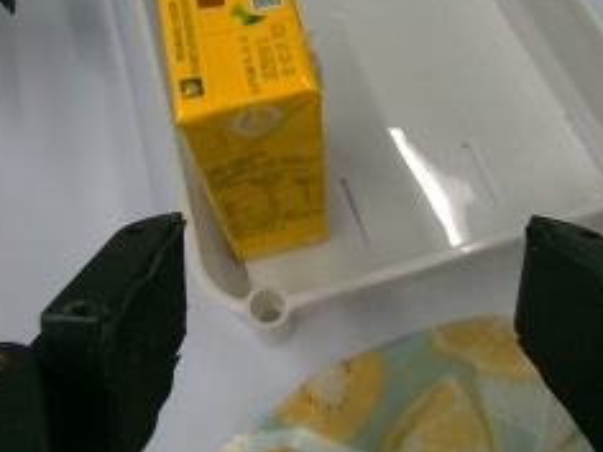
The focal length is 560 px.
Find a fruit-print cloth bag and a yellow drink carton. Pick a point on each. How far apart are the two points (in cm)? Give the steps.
Fruit-print cloth bag: pixel (420, 427), depth ≈ 15.5 cm
Yellow drink carton: pixel (244, 95), depth ≈ 15.3 cm
Difference across the image ≈ 10.5 cm
Depth difference = 15.5 − 15.3 = 0.2 cm
Total distance = √(difference across the image² + depth difference²) = √(10.5² + 0.2²) = 10.5 cm
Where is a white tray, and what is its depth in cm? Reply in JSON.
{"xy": [573, 95], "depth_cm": 28.3}
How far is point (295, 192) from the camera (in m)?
0.202
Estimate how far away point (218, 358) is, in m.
0.234
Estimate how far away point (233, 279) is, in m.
0.234
